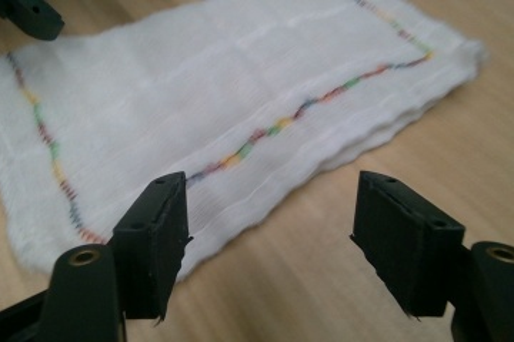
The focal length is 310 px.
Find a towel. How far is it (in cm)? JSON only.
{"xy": [222, 107], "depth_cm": 17.2}
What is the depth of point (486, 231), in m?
0.15
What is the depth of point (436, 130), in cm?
17.5
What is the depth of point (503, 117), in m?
0.18
